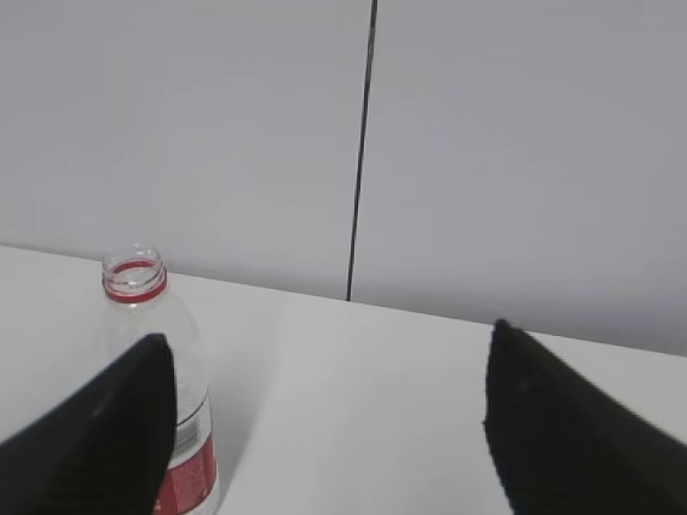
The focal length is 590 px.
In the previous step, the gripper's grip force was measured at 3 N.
Prompt: Would you say the bottle near (194,385) sits under 43 cm away from the camera? Write 1 for yes and 0 for no.
Response: 1

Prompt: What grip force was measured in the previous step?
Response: The grip force measured was 3 N.

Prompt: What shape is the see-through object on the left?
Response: It is roughly a cylinder with rounded shoulders that narrow to a short round neck.

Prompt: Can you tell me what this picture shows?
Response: A clear plastic bottle with a red ring at its neck and a partly red label stands on a white surface in front of grey panels, with two dark gripper fingers in the foreground.

